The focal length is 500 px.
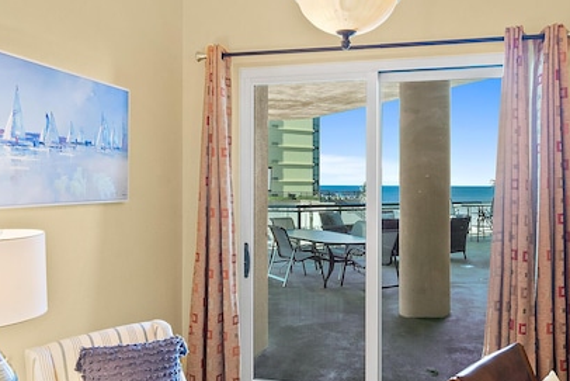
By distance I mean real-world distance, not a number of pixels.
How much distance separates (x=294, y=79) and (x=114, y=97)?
1163 mm

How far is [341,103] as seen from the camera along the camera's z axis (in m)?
3.25

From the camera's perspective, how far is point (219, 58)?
3165 mm

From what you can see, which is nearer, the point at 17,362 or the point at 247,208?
the point at 17,362

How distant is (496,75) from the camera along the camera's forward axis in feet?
9.58

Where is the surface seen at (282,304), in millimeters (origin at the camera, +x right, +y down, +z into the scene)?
(-9, 799, 3495)

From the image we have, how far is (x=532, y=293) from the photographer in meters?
2.58

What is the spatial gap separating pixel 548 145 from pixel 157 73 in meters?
2.31

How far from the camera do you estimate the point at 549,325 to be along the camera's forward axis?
8.32ft

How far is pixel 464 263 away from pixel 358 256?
67cm

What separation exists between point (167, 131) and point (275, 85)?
2.55ft

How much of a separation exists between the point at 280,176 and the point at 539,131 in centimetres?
166

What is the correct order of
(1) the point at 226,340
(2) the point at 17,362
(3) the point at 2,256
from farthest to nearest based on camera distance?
(1) the point at 226,340 → (2) the point at 17,362 → (3) the point at 2,256

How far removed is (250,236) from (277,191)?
0.36m

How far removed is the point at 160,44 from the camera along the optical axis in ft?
10.4

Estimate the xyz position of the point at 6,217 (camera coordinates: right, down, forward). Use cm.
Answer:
(-112, 11, 211)

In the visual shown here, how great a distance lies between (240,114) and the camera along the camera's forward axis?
338 cm

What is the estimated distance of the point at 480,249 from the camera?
3.00 metres

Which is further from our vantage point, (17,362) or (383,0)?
(17,362)

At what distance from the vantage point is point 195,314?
3177mm

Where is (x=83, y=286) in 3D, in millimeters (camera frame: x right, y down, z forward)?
(-996, 476, 2560)

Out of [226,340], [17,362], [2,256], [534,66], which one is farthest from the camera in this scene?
[226,340]

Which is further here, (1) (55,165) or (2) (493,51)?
(2) (493,51)
